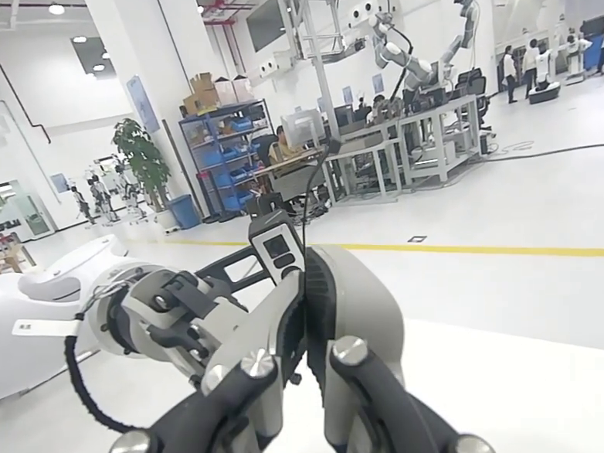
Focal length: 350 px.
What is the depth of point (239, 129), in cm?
480.3
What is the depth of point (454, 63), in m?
4.227
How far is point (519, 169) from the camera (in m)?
3.487
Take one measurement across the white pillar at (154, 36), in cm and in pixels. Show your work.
True size ≈ 131.7 cm
Edge pixels: (110, 56), (200, 17)
Size in the image = √((200 - 110)² + (56 - 17)²) = 98 px
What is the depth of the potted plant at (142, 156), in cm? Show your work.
True size ≈ 125.0 cm
Edge pixels: (121, 121), (168, 199)
Size in the image = √((168 - 121)² + (199 - 121)²) = 91 px
Distance = focal length × true size / size in the image = 350 × 125.0 / 91 = 480.8 cm
